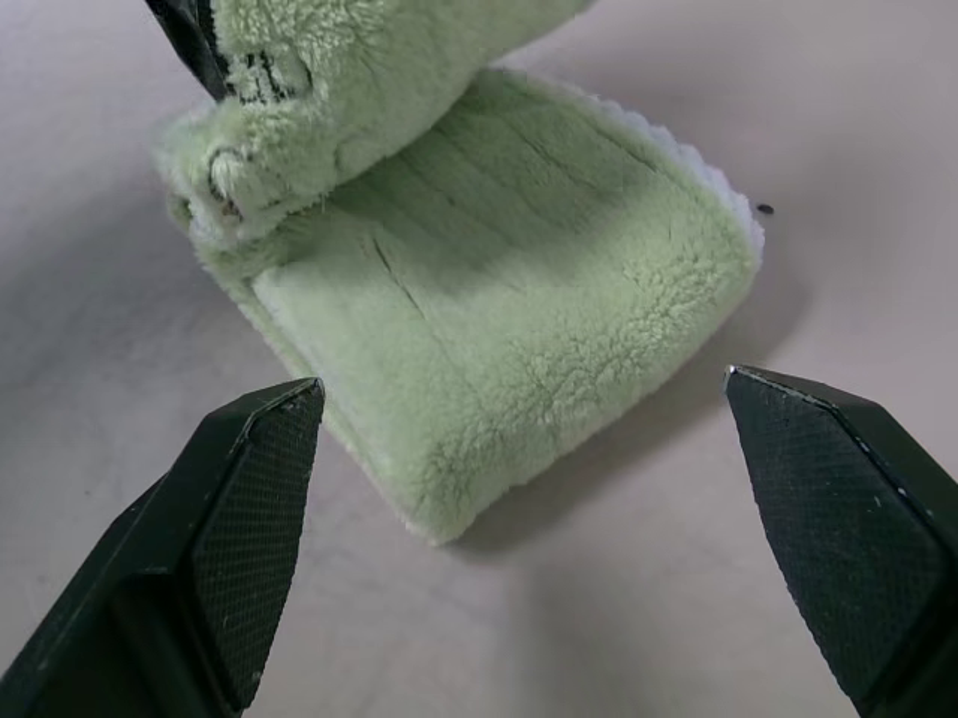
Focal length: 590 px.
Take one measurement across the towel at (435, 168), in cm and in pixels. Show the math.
Real size ≈ 11.3 cm
Opposite edges: (245, 314), (549, 82)
Apparent size = sqrt((549 - 245)^2 + (314 - 82)^2) = 382 px
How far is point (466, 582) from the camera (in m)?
0.14
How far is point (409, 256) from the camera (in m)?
0.15
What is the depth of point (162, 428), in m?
0.17
